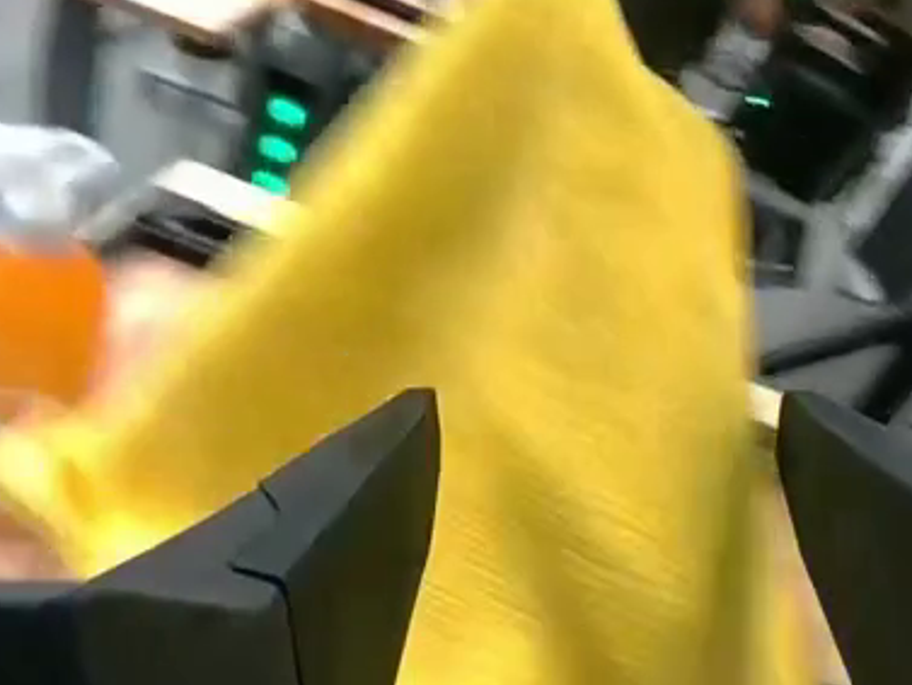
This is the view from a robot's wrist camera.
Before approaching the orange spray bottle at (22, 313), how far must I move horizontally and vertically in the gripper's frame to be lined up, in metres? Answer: Move 0.286 metres left and 0.092 metres down.
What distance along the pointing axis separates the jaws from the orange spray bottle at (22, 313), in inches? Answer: 11.1 inches along the approach axis.
